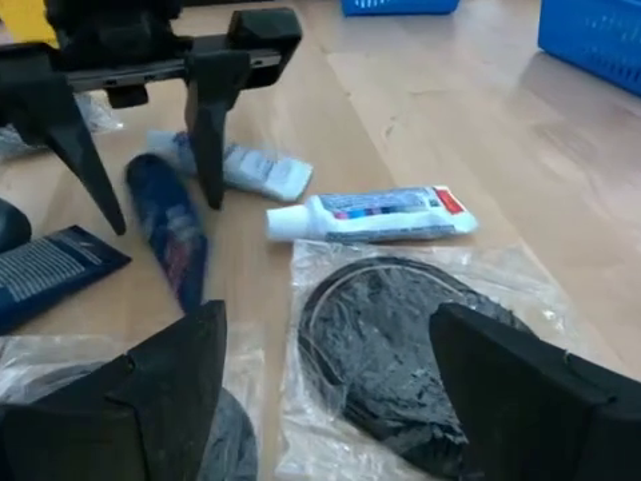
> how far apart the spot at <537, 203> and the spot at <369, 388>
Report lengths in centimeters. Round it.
15
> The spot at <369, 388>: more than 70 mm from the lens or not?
Yes
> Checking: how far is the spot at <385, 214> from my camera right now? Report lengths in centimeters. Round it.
21
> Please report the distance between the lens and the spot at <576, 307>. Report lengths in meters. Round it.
0.19
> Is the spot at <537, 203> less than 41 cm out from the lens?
Yes
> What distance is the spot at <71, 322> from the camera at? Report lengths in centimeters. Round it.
18
